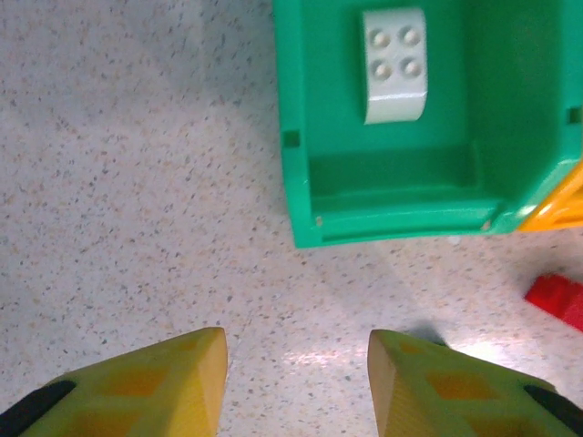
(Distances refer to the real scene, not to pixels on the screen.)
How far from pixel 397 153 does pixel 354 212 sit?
6.1 centimetres

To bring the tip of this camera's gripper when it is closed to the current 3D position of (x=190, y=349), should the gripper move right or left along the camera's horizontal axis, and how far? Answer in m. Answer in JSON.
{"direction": "left", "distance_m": 0.023}

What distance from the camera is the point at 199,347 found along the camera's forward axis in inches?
3.02

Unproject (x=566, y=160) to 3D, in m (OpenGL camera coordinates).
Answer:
(0.111, 0.023, -0.142)

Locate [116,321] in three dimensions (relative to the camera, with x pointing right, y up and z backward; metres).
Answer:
(-0.118, -0.070, -0.237)

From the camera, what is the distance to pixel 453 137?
0.21 m

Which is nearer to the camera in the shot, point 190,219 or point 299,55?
point 299,55

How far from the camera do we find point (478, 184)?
20.7cm

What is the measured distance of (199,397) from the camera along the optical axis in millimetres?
70

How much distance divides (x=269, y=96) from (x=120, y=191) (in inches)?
4.39

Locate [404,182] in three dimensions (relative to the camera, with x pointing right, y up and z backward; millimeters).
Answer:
(70, 22, -218)

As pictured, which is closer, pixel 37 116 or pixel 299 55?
pixel 299 55

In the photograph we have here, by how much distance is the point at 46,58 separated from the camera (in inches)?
8.44

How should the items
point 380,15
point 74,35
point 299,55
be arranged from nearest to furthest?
point 299,55
point 380,15
point 74,35

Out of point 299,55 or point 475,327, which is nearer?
point 299,55

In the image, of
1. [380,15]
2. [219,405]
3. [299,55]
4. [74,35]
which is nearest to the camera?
[219,405]

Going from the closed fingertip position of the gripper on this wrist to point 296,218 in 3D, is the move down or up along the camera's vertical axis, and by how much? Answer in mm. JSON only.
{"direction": "up", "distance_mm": 34}

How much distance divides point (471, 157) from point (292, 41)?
0.14 metres

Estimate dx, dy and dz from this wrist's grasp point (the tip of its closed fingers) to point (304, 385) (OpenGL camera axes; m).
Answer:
(0.008, -0.080, -0.148)

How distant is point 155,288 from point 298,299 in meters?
0.10

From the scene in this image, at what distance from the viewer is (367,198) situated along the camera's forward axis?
201 millimetres

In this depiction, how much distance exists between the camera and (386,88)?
7.56 inches

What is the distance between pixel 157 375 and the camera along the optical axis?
6.9cm

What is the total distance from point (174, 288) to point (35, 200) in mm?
106

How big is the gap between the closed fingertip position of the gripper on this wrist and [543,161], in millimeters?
133

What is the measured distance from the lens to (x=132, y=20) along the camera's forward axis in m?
0.21
